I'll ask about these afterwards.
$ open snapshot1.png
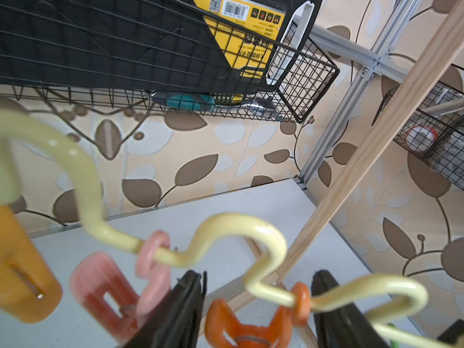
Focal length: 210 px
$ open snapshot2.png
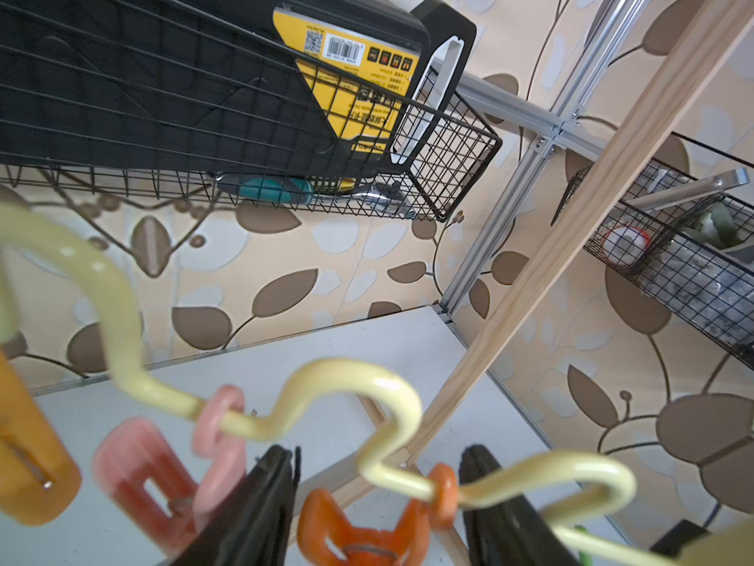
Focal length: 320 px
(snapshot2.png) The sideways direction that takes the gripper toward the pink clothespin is left.
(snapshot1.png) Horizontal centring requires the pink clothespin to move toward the right.
